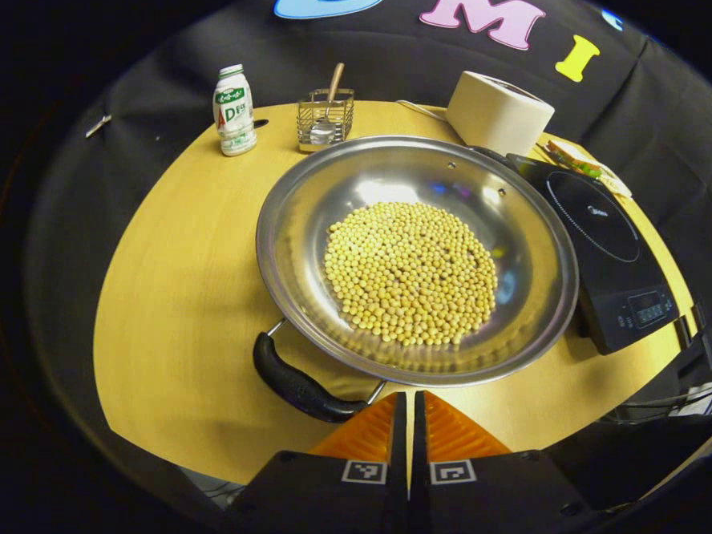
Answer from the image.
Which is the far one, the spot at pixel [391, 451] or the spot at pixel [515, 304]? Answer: spot at pixel [515, 304]
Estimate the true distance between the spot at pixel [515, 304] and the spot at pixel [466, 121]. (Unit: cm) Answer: 41.7
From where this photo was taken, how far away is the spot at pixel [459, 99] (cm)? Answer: 40.0
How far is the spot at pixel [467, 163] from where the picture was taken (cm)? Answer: 24.5
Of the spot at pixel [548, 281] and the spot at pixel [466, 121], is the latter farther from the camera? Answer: yes
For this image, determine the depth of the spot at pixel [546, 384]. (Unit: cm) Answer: 17.0
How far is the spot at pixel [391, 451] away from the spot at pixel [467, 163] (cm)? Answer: 29.4
